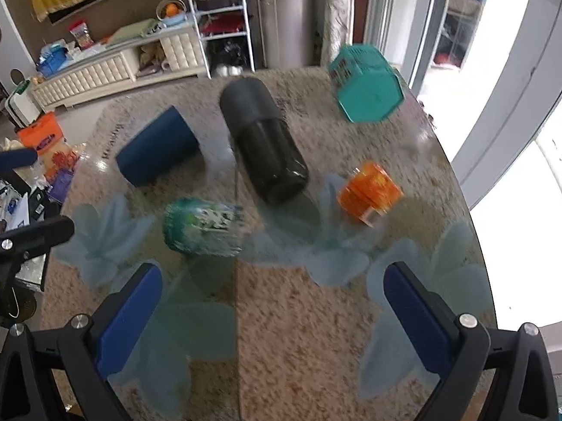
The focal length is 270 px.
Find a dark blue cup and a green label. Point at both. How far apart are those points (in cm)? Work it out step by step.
Dark blue cup: at (159, 153), depth ≈ 33.4 cm
Green label: at (203, 226), depth ≈ 25.5 cm
Offset in the image plane ≈ 12.1 cm
Depth offset = 33.4 − 25.5 = 7.9 cm
Total distance = √(offset in the image plane² + depth offset²) = √(12.1² + 7.9²) = 14.5 cm
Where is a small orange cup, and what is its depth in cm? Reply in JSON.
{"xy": [369, 193], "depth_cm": 26.4}
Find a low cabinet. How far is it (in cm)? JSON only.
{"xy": [117, 72], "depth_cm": 161.9}
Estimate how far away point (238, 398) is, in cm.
21.1
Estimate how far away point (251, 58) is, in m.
1.567
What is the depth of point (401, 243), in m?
0.290
